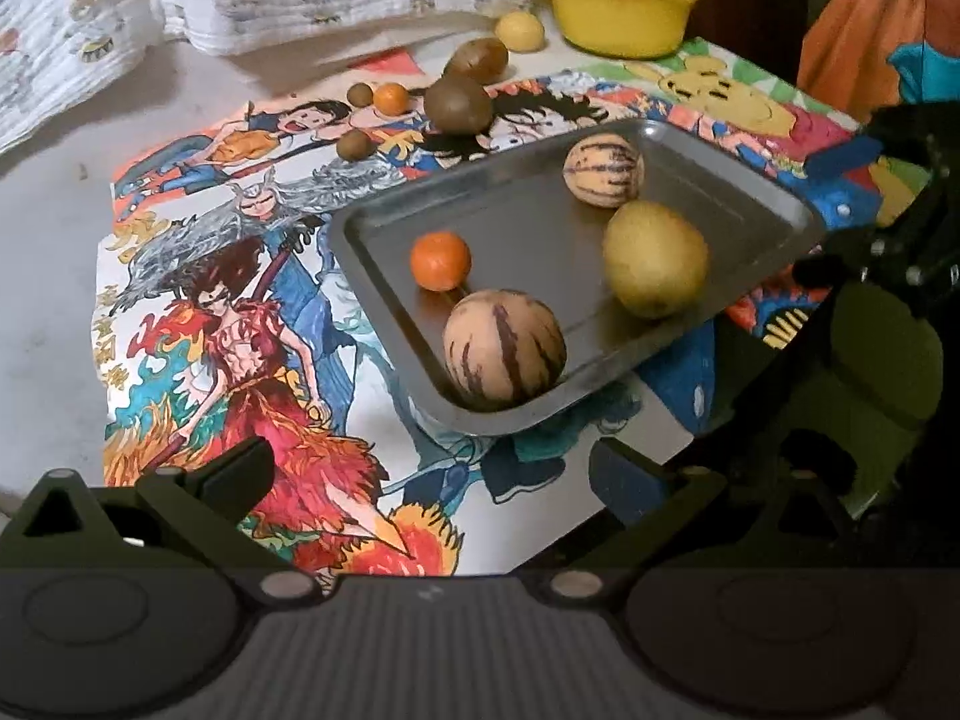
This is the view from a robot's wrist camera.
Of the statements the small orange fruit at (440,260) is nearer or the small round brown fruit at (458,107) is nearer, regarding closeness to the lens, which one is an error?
the small round brown fruit is nearer
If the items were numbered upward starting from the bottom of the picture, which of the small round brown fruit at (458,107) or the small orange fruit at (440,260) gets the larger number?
the small round brown fruit
